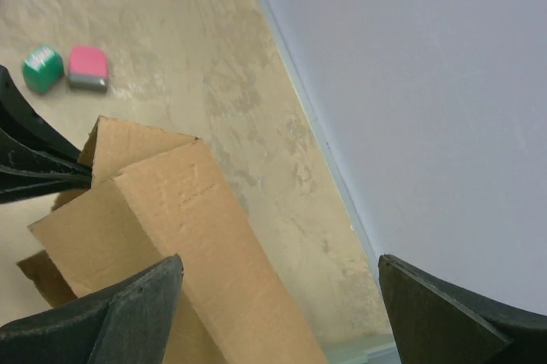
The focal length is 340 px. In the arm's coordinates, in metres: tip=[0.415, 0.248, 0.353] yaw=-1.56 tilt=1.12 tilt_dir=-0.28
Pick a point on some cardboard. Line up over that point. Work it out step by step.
Cardboard: at (157, 210)
Where the gripper would land: (221, 257)
Error right in the picture ≈ -0.042 m
Error up in the picture ≈ 0.023 m
Picture right, in the arm's axes = (cos(yaw), sin(yaw)) = (cos(-1.56), sin(-1.56)) = (0.011, -1.000)
Picture up, in the arm's axes = (-sin(yaw), cos(yaw)) = (1.000, 0.011)
Move = error right × picture right + error up × picture up = -0.042 × (0.011, -1.000) + 0.023 × (1.000, 0.011) = (0.023, 0.042) m
Target = tip + move = (0.415, 0.248) + (0.023, 0.042) = (0.438, 0.290) m
Distance to move = √(0.023² + 0.042²) = 0.048 m
Already lined up (within 0.02 m)? 0.048 ≥ 0.02, so no
